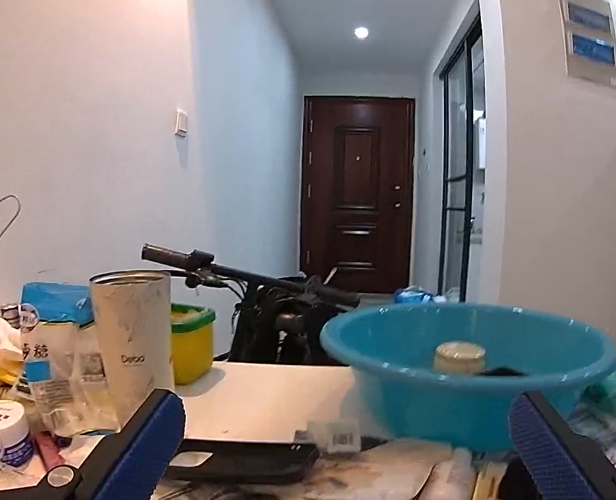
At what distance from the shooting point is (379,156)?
13.429 ft

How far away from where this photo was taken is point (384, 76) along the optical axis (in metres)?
3.921

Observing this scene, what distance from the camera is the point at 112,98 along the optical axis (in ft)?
3.030

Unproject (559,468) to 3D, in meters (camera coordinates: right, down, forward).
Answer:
(0.058, 0.051, 0.068)

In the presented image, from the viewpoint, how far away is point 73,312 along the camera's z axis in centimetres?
33.0

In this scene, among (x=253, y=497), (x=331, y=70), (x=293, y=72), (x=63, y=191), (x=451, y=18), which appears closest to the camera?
(x=253, y=497)

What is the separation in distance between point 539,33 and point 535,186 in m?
0.720

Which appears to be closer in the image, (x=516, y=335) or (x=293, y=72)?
(x=516, y=335)

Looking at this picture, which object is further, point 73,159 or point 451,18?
point 451,18

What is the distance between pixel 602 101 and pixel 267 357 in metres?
1.769

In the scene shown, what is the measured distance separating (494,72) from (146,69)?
142.6cm

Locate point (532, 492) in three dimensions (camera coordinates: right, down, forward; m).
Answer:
(0.137, 0.150, 0.182)

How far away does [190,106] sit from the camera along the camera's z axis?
4.655 feet

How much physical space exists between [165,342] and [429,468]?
0.258 meters

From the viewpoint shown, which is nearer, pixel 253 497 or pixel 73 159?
pixel 253 497

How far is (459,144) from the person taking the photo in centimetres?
257.4

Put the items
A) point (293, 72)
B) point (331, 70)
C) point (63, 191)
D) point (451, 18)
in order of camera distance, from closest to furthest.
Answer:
point (63, 191)
point (451, 18)
point (293, 72)
point (331, 70)

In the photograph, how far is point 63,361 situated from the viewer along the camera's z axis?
336 mm

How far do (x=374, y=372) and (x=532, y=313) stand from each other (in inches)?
12.86

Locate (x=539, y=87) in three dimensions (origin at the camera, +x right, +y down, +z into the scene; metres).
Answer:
(0.960, -0.717, 1.375)

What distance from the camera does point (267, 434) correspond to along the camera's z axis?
0.377m

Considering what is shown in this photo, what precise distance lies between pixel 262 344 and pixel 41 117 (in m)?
0.894

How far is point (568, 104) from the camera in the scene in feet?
4.463
